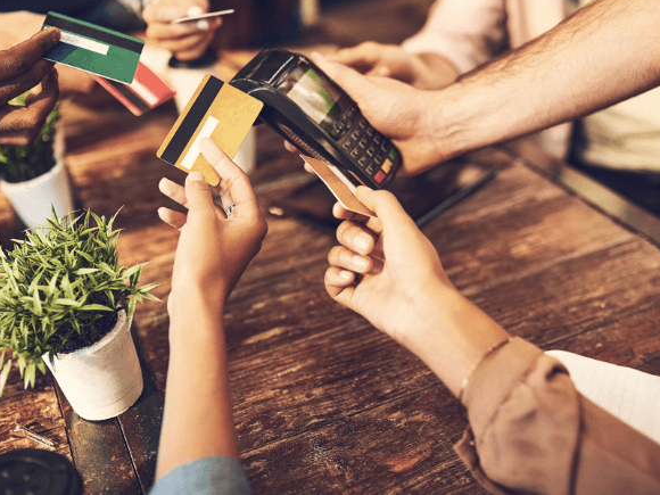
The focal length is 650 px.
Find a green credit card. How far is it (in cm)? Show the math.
Position in the image: (93, 48)
Edge pixels: (42, 29), (135, 64)
Size in the image = √((135 - 42)² + (64 - 29)²) = 99 px
Actual size ≈ 8.7 cm
Distance = focal length × actual size / size in the image = 650 × 8.7 / 99 = 57.1 cm
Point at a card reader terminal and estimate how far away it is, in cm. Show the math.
Position in the image: (319, 115)
Edge pixels: (250, 60), (392, 176)
Size in the image = √((392 - 250)² + (176 - 60)²) = 183 px
Actual size ≈ 17.4 cm
Distance = focal length × actual size / size in the image = 650 × 17.4 / 183 = 61.8 cm
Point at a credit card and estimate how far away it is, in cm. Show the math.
Position in the image: (211, 123)
Edge pixels: (174, 165), (241, 92)
Size in the image = √((241 - 174)² + (165 - 92)²) = 99 px
Actual size ≈ 8.6 cm
Distance = focal length × actual size / size in the image = 650 × 8.6 / 99 = 56.5 cm
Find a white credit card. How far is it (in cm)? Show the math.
Position in the image: (203, 16)
Edge pixels: (172, 22), (233, 10)
Size in the image = √((233 - 172)² + (22 - 10)²) = 62 px
Actual size ≈ 6.4 cm
Distance = focal length × actual size / size in the image = 650 × 6.4 / 62 = 67.1 cm
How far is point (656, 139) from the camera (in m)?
0.940
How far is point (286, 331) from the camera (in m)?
0.583
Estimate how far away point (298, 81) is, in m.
0.609
